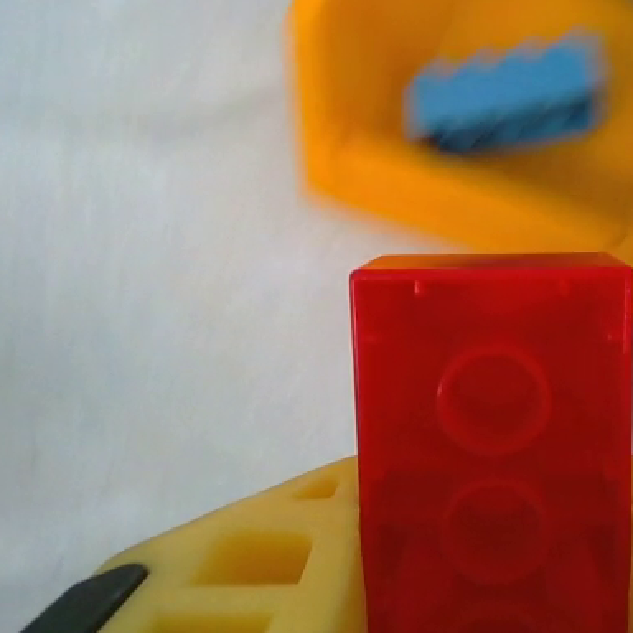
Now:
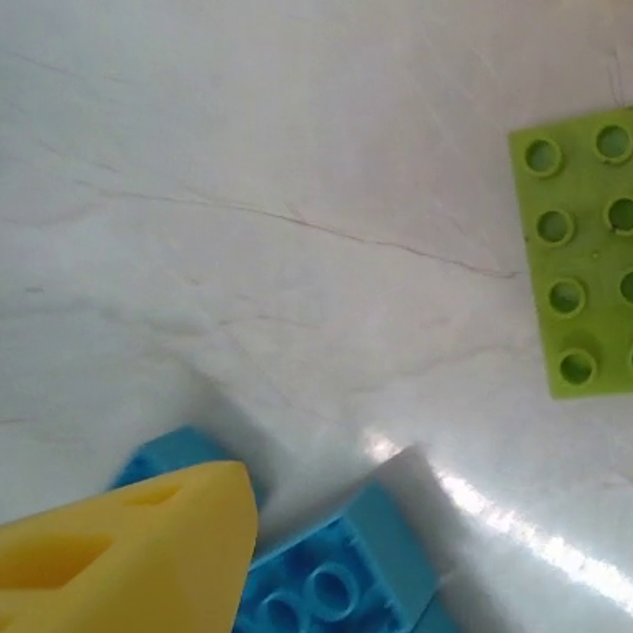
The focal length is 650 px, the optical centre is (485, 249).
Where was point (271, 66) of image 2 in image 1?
[278, 359]
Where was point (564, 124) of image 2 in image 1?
hidden
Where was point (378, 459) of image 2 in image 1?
out of view
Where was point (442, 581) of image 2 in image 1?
out of view
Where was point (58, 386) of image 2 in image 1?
out of view
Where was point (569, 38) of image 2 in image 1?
hidden
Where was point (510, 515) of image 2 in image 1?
out of view
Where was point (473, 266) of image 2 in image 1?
hidden
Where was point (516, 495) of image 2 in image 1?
out of view
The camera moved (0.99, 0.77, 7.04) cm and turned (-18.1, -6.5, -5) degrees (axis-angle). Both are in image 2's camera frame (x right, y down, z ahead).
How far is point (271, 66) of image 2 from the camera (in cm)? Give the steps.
Same point in image 1: (278, 359)
Lens distortion: small
Without the rotation = (278, 359) rotated by (18.1, 6.5, 5) degrees = (357, 137)
Shift in x = 357 − 271 = 86 px
Pixels from centre = 357 − 485 = -128 px
Depth = (focal length × move right − pixels from centre × move ahead) ÷ shift = (650 × 0.99 − (-128) × 7.04) ÷ 86 = (643.5 − (-901.12)) ÷ 86 = 1544.62 ÷ 86 = 18.0 cm
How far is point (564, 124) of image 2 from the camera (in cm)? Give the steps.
Same point in image 1: hidden, so can't triangulate
Depth by eye ≈ 14.7 cm
